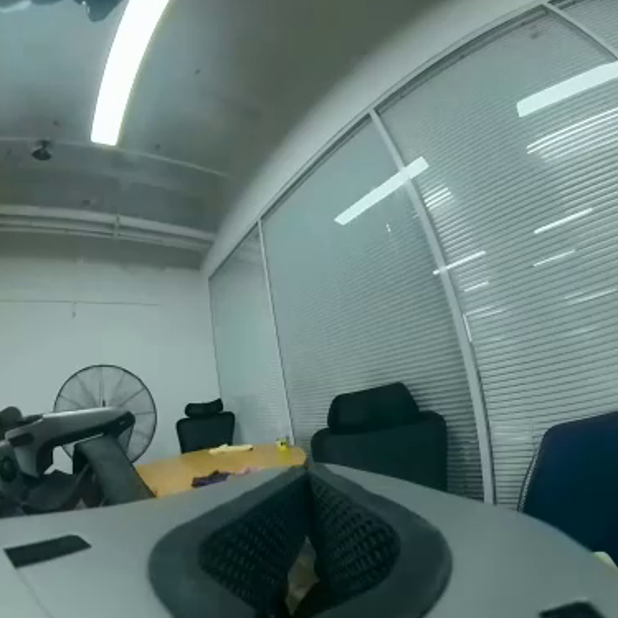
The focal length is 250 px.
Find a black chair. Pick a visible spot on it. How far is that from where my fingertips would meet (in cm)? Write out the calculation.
Where the fingertips would meet: at (299, 456), depth ~ 10.7 cm
Black chair: at (389, 425), depth ~ 90.2 cm
Forward = object depth - fingertip depth = 90.2 - 10.7 = 79.5 cm
Right of the fingertips ~ 29.1 cm
Down from the fingertips ~ 27.5 cm
Distance = sqrt(forward**2 + right**2 + down**2) = sqrt(79.5**2 + 29.1**2 + 27.5**2) = 89.0 cm
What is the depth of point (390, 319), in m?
1.047
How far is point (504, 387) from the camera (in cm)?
72.2
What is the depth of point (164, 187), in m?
2.048
